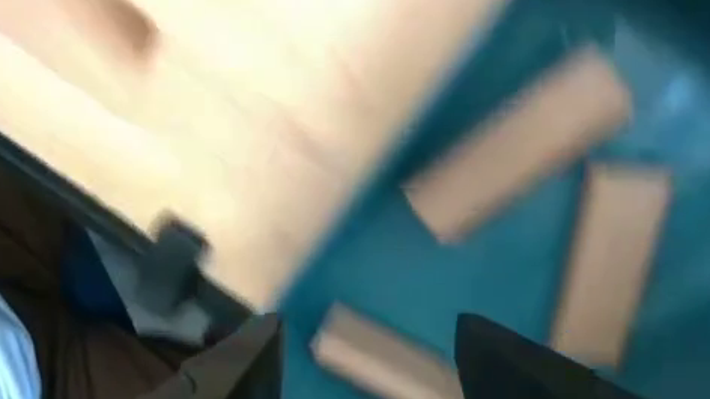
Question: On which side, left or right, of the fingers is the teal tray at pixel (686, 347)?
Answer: Pretty sure it's right.

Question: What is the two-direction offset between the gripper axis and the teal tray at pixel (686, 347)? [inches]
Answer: Move 4.7 inches to the right and 1.5 inches down.

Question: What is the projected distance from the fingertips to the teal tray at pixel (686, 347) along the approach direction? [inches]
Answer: Something like 2.1 inches.

